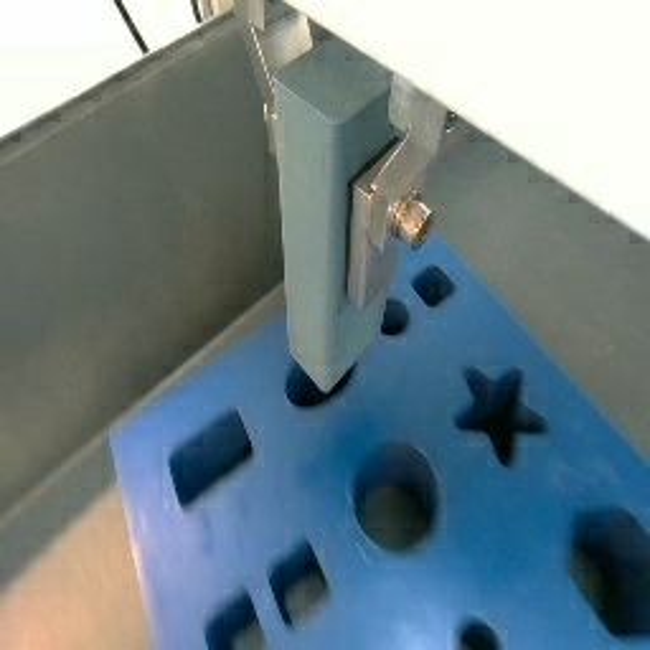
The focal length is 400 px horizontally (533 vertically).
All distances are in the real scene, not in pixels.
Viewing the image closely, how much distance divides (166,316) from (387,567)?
197mm

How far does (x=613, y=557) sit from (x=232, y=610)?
19.0 centimetres

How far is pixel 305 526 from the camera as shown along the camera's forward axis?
7.54 inches

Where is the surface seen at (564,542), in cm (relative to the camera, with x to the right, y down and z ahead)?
(11.1, 7.3, 17.6)

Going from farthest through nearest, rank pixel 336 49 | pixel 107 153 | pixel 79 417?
pixel 79 417, pixel 107 153, pixel 336 49

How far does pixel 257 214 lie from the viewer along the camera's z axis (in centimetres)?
30.2

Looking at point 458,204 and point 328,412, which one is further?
point 458,204

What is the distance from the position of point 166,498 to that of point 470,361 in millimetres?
175

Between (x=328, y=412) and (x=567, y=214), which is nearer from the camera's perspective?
(x=328, y=412)

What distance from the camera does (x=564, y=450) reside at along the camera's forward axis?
19.5cm

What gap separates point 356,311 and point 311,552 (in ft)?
0.317

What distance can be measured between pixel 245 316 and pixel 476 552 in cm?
20.9

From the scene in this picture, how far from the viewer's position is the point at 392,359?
9.03 inches

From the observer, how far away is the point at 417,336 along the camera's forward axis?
0.769 feet

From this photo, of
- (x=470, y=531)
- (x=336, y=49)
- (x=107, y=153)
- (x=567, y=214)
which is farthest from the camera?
(x=567, y=214)

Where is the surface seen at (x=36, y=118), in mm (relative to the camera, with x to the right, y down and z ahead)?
(-154, -85, 215)

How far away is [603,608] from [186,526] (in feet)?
0.696

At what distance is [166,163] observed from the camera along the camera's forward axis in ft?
0.841

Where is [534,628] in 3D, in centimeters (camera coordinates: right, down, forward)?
(9.0, 9.5, 16.3)

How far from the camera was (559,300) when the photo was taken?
0.295m

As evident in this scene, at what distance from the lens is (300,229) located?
0.129m

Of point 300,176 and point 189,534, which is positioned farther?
point 189,534

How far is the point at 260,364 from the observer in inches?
9.35
